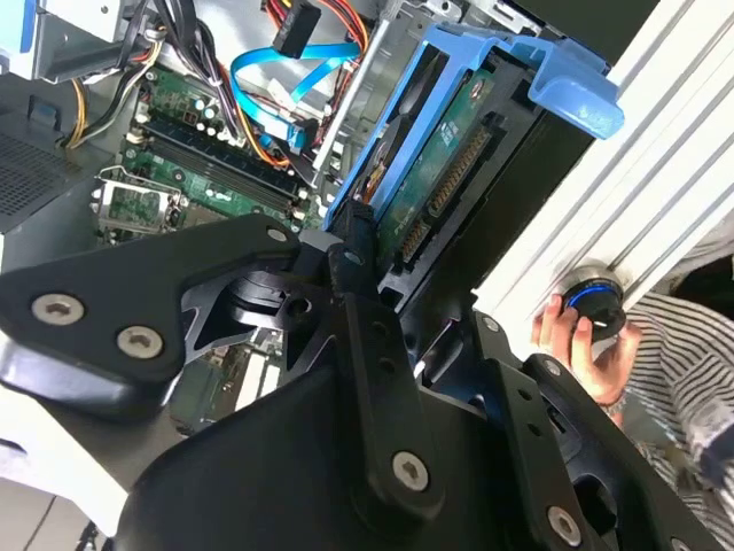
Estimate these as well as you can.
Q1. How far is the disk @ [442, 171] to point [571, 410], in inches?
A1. 2.6 inches

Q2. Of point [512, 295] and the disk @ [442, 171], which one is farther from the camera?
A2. Point [512, 295]

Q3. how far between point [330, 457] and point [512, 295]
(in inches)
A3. 18.2 inches

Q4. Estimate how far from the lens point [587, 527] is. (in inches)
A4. 2.7 inches

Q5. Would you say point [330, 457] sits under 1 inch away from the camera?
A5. No

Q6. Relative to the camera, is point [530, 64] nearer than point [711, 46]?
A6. Yes

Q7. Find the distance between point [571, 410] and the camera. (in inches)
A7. 4.1 inches

